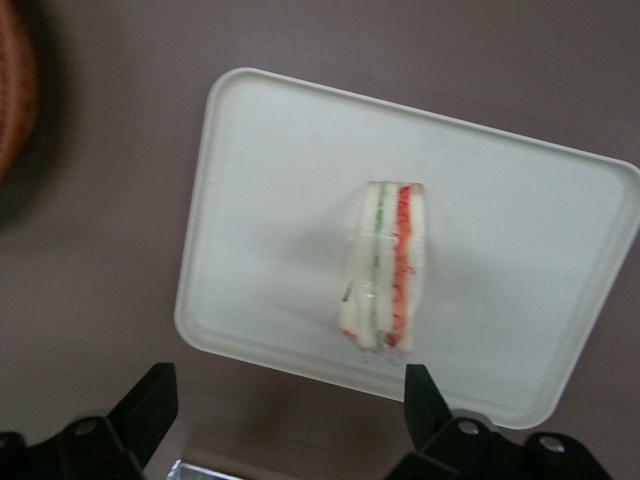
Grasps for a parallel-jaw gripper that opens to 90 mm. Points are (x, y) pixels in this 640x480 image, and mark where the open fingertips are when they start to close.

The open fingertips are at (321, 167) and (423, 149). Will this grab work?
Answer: No

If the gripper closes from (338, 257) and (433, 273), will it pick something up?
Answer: Yes

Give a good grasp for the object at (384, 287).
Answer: [[330, 270], [437, 285]]

